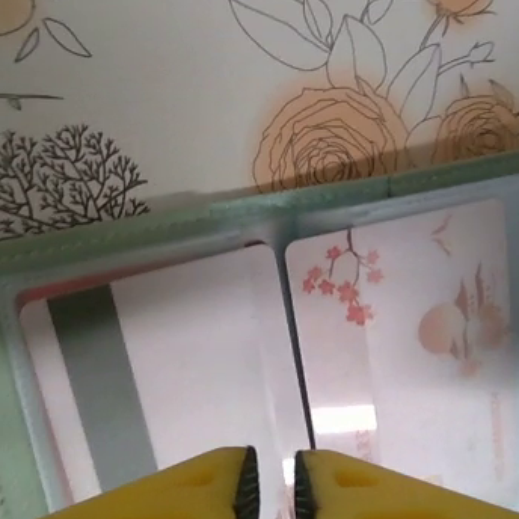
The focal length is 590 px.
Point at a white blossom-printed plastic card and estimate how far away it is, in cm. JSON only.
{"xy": [163, 364], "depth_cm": 12.8}
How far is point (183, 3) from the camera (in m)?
0.123
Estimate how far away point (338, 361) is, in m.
0.138
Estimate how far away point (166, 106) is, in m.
0.126
